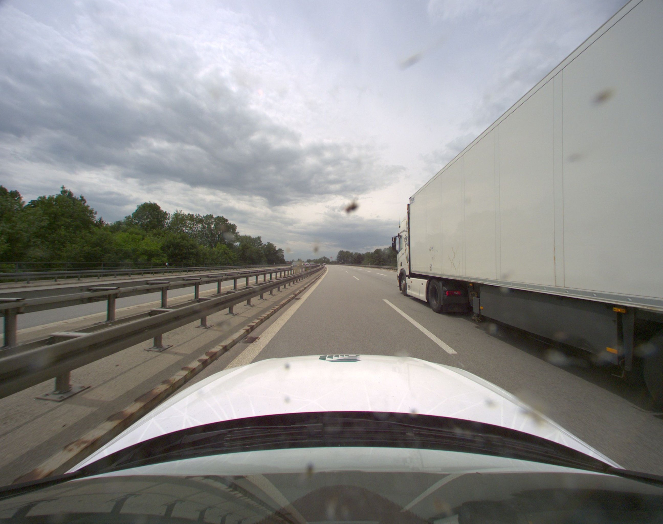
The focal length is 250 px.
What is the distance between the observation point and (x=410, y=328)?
569 centimetres

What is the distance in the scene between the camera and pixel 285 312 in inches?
304

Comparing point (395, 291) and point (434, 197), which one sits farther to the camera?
point (395, 291)

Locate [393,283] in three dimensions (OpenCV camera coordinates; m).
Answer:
(4.14, 1.60, 17.89)

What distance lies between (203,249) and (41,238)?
2136 cm

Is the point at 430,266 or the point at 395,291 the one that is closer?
the point at 430,266

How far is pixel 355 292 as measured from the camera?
489 inches

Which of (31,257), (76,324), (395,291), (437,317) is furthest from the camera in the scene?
(31,257)

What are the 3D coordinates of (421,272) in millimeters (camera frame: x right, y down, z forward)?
(2895, 415, 8456)

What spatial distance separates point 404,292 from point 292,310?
247 inches

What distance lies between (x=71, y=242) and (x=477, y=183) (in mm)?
50169

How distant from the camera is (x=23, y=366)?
192 centimetres

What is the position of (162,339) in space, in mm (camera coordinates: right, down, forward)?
(-2796, 1249, 4000)

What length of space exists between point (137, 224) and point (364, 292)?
8722 cm

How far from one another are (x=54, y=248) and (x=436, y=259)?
164 ft

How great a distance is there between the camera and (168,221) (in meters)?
77.7

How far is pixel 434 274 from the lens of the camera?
289 inches

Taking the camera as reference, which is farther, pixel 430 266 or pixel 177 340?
pixel 430 266

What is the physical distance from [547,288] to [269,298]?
826 centimetres

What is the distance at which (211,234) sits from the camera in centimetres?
7755

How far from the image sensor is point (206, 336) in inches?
185

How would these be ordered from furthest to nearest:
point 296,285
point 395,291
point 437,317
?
point 296,285, point 395,291, point 437,317

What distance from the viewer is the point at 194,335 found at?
4650 mm
